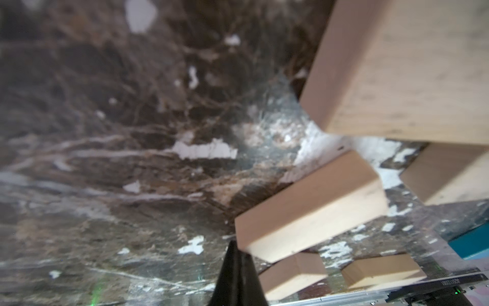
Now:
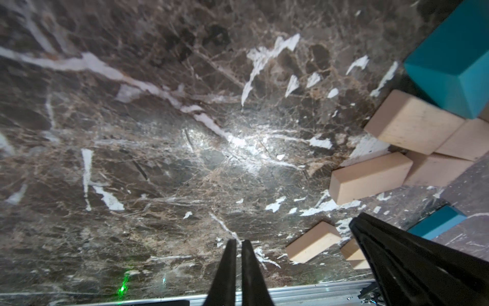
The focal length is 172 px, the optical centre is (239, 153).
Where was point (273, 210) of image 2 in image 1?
[196, 252]
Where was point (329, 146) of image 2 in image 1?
[233, 153]
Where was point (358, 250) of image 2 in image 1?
[365, 278]
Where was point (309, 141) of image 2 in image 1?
[175, 152]
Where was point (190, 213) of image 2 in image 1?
[58, 272]
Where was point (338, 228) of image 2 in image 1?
[327, 254]
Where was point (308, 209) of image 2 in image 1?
hidden
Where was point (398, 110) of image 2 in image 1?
[368, 25]
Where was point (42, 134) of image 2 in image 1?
out of view
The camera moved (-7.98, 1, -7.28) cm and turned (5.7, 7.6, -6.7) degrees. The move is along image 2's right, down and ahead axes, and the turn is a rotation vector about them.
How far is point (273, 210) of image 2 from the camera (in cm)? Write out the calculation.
Match in image 1: (196, 252)
Lens distortion: small, but non-square pixels can throw off triangulation
Depth by eye: about 16.7 cm
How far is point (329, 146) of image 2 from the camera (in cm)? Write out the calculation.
Match in image 1: (233, 153)
Lens distortion: small
Without the rotation = (233, 153) rotated by (-5.7, -7.6, 6.7) degrees = (209, 168)
Shift in x = 209 - 329 = -120 px
Pixels from centre = 209 - 239 = -30 px
Depth = (focal length * move right - pixels from centre * move ahead) / shift = (172 * (-7.98) - (-30) * (-7.28)) / (-120) = (-1372.56 - 218.4) / (-120) = -1590.96 / (-120) = 13.3 cm
